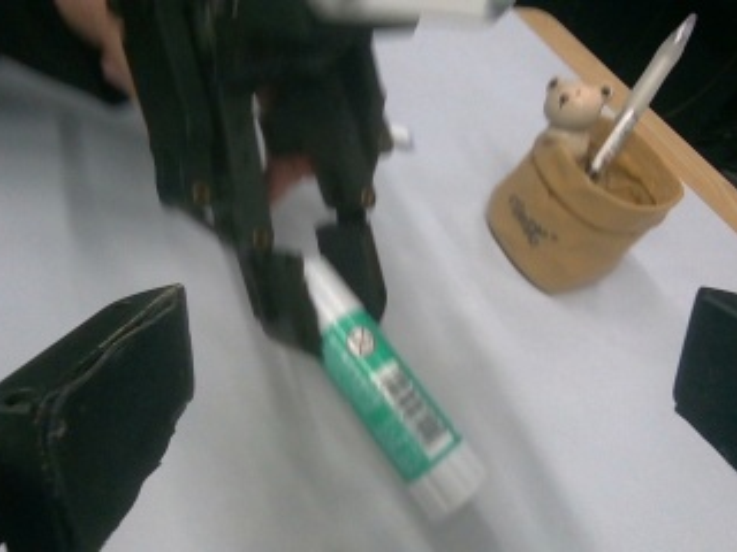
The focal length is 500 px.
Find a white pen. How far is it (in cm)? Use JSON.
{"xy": [671, 49], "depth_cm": 26.1}
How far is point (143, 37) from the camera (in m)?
0.134
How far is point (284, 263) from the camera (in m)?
0.160
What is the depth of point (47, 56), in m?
0.225
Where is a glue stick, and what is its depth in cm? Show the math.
Position in the image: (431, 456)
Opposite edges: (351, 406), (407, 366)
Apparent size = √((407 − 351)² + (406 − 366)²) = 69 px
Physical size ≈ 2.3 cm
Depth = focal length × physical size / apparent size = 500 × 2.3 / 69 = 16.7 cm
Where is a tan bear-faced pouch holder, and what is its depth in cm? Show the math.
Position in the image: (567, 219)
Opposite edges: (514, 265), (641, 138)
Apparent size = √((641 − 514)² + (265 − 138)²) = 180 px
Physical size ≈ 9.9 cm
Depth = focal length × physical size / apparent size = 500 × 9.9 / 180 = 27.5 cm
